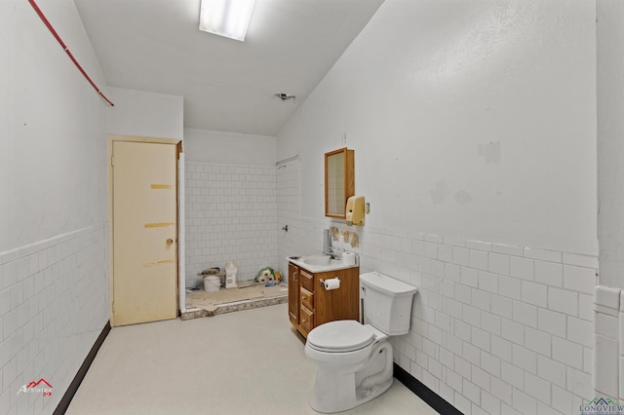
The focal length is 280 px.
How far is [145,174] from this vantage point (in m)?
3.33

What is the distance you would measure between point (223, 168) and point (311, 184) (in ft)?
5.65

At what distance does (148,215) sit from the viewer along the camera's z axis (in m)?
3.35

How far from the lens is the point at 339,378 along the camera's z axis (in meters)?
1.90

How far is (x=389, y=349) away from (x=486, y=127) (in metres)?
1.68

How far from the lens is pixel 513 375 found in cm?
142

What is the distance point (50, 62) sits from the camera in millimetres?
1698

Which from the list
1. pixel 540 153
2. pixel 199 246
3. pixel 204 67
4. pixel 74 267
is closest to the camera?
pixel 540 153

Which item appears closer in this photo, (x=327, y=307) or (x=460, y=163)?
(x=460, y=163)

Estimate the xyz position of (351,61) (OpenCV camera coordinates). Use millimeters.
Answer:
(386, -1426, 2744)

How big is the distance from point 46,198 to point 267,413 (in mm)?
1925

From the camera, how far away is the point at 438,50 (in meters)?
1.82

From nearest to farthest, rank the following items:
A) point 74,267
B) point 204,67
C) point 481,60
point 481,60
point 74,267
point 204,67

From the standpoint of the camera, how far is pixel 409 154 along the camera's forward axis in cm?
207

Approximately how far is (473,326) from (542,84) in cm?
131

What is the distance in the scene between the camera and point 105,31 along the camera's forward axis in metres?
2.45

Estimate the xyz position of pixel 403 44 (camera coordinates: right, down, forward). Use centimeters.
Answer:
(69, -123, 212)

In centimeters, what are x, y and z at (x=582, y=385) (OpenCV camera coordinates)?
(113, 74, 117)

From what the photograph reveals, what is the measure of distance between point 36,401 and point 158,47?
2.83 metres

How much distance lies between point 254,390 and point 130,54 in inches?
127

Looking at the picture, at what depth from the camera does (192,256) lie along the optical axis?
4.33 m

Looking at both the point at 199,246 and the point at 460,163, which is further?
the point at 199,246
